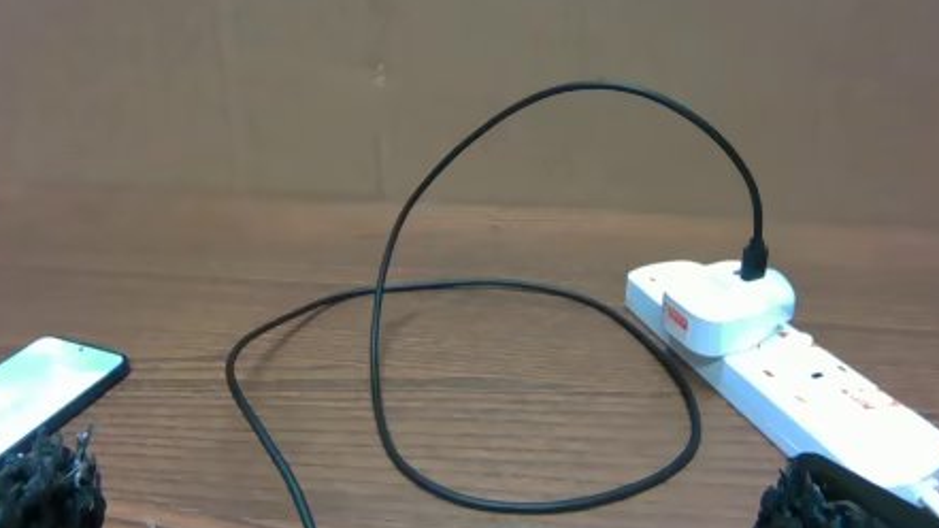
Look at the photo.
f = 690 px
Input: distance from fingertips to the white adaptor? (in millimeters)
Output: ~311 millimeters
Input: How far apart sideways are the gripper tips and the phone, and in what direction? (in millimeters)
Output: Left: 233 millimeters
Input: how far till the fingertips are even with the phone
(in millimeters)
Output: ~255 millimeters
